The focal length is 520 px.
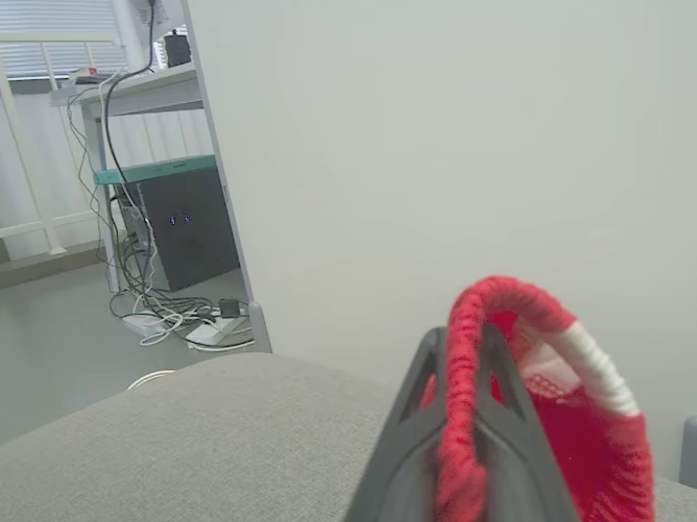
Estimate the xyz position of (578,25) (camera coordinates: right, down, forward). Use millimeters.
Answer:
(263, -274, 570)

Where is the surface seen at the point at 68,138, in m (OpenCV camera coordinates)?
(-1.315, -0.581, 2.780)

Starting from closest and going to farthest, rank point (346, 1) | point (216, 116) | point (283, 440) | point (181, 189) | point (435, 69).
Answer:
point (283, 440)
point (435, 69)
point (346, 1)
point (216, 116)
point (181, 189)

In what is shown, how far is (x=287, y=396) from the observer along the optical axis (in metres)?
0.548

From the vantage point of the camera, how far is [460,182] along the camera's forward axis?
75.5 cm

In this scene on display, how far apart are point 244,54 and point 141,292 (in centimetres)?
124.4

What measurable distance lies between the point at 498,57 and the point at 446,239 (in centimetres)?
27.5

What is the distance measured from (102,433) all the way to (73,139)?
2.600 meters

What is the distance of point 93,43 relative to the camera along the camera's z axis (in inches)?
110.21

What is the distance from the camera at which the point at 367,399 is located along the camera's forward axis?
0.525 meters

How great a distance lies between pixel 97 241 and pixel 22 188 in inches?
15.01

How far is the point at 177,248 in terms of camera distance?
2098mm

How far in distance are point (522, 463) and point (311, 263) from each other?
1.029 meters

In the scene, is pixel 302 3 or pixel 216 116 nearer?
pixel 302 3

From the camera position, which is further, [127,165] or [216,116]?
[127,165]

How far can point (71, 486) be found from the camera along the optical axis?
1.471 feet

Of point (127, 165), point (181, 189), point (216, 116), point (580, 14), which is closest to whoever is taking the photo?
point (580, 14)

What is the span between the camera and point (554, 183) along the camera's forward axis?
640mm

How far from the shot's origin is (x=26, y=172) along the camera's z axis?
8.827 feet

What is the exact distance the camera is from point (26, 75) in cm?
267.8

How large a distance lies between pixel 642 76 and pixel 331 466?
514 millimetres

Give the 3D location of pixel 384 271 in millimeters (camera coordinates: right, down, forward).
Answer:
(64, 19, 932)

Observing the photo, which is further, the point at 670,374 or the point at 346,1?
the point at 346,1
